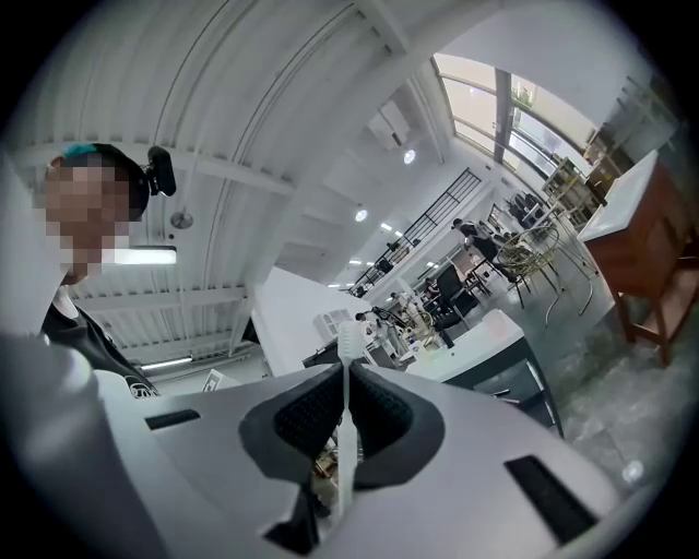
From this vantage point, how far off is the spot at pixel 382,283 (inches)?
283
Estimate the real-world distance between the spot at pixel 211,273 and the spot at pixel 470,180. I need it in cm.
803
